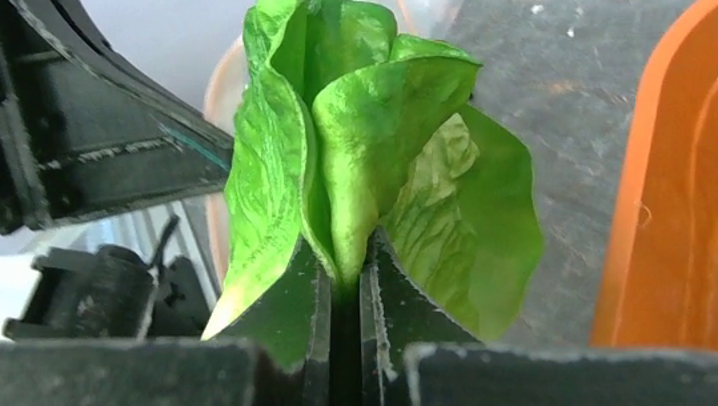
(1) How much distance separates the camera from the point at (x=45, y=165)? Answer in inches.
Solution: 8.1 in from the camera.
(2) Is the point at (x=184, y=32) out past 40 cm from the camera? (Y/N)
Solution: Y.
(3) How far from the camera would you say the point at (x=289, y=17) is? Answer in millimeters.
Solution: I'd say 122 mm.
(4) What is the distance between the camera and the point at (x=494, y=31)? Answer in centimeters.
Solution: Around 51.0 cm.
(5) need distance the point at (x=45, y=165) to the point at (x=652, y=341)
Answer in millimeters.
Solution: ~234 mm
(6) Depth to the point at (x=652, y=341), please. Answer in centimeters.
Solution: Maybe 22.0 cm.
